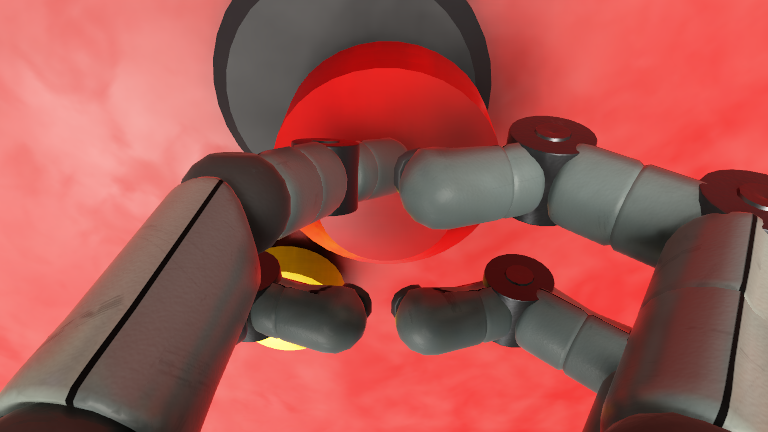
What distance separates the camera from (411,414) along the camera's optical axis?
0.346 metres

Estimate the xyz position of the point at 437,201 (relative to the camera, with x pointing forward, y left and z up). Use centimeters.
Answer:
(8.4, -0.9, 0.3)

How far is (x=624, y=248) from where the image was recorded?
84 millimetres

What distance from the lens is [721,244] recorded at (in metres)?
0.064

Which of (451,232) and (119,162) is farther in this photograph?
(119,162)

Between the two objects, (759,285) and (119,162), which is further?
(119,162)

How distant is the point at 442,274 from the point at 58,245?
203 millimetres

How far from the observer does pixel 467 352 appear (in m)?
0.303

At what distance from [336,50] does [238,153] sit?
103mm

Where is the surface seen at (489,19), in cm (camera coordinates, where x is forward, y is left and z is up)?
(18.4, -4.0, 7.4)

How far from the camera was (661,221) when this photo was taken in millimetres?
77

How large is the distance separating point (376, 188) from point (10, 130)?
191 mm

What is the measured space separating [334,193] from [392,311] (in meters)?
0.033

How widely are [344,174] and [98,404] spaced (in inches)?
2.74

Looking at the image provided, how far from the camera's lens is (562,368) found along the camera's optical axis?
0.107 metres

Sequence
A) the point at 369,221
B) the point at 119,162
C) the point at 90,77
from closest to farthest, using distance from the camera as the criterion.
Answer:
1. the point at 369,221
2. the point at 90,77
3. the point at 119,162

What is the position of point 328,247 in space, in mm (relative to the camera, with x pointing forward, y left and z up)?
(185, 21, -12)

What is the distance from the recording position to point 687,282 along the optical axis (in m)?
0.061

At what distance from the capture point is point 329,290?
11.1 cm

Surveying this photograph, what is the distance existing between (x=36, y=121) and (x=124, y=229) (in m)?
0.063

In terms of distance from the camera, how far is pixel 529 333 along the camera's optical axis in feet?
0.353

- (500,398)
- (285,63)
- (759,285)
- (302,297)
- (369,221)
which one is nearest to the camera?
(759,285)

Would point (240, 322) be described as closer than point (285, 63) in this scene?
Yes
